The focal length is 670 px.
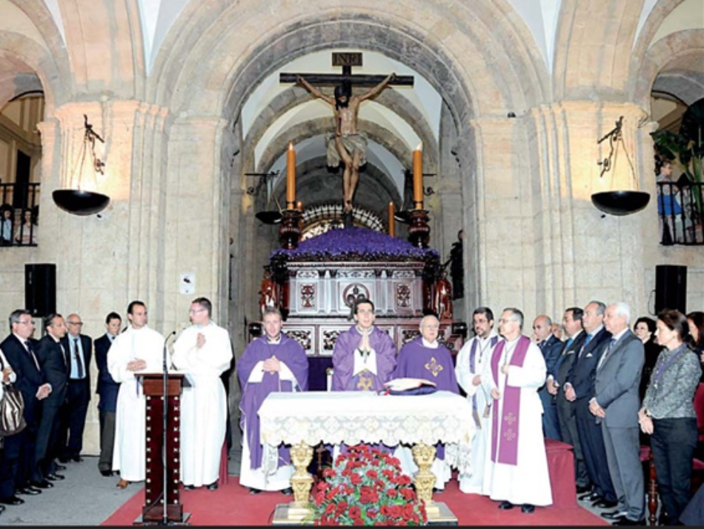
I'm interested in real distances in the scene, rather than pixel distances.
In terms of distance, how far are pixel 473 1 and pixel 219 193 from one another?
177 inches

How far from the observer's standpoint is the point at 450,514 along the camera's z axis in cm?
505

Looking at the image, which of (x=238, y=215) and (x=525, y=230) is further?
(x=238, y=215)

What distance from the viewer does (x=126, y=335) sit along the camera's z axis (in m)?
6.84

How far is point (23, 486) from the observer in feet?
19.9

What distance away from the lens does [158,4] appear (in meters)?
8.91

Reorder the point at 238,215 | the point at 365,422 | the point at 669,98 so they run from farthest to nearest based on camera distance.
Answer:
1. the point at 238,215
2. the point at 669,98
3. the point at 365,422

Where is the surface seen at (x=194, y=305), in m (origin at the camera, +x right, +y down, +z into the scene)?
(-1.51, 0.39, 6.45)

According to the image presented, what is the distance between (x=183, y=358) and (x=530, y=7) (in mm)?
6619

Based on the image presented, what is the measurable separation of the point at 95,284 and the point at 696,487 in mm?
6891

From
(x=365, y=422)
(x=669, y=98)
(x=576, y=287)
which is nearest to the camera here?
(x=365, y=422)

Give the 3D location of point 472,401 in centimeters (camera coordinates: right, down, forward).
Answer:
(117, 133, 655)

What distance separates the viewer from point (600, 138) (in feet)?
29.1

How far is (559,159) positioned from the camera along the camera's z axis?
884 centimetres

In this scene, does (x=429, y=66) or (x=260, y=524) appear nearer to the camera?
(x=260, y=524)

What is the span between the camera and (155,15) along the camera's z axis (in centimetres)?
895

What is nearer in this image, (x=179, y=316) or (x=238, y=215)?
(x=179, y=316)

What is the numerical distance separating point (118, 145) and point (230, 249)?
18.9 ft

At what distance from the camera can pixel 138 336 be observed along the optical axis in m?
6.82

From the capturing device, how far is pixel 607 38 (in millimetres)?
8945

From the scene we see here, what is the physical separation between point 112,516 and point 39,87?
8.60 meters

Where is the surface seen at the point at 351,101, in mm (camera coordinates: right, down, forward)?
(-6, -2696, 11094)

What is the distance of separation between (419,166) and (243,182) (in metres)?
6.07
